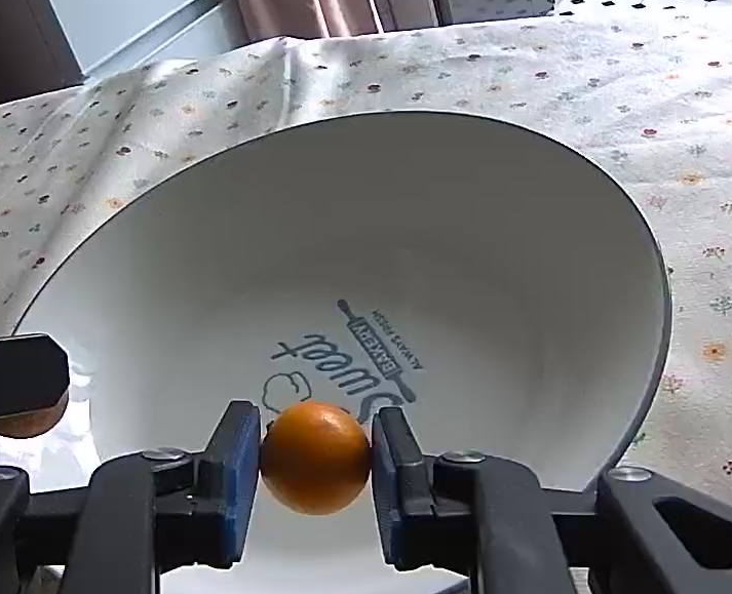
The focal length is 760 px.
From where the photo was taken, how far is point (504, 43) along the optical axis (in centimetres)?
40.0

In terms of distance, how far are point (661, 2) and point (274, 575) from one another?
2.199m

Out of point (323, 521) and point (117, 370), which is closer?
point (323, 521)

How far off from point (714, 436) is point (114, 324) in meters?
0.203

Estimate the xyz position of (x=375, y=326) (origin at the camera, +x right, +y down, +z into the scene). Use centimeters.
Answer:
(0.3, 1.0, 25.6)

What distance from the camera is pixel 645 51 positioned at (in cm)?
36.0

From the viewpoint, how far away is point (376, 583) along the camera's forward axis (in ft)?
0.540

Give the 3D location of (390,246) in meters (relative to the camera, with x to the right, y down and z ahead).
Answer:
(0.009, -0.018, 0.275)

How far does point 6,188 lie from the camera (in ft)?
1.382

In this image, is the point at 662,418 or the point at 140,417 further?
the point at 140,417

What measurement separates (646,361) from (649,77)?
0.217 meters

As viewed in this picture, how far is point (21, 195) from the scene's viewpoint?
40.9 centimetres

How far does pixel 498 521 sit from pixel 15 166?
0.442 m

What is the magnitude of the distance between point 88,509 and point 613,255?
0.565ft

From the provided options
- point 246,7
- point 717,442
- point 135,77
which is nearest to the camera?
point 717,442

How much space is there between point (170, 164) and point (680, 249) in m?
0.256

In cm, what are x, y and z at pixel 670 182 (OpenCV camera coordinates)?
(12.0, -4.3, 28.1)

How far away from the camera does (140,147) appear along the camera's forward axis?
393mm

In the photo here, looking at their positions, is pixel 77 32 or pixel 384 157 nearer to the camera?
pixel 384 157

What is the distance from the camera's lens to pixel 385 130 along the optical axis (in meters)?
0.286

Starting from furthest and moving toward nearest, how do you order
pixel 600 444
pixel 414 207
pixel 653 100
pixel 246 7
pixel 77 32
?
pixel 246 7
pixel 77 32
pixel 653 100
pixel 414 207
pixel 600 444

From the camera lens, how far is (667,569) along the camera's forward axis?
6.9 cm

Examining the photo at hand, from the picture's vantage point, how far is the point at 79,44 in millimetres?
965
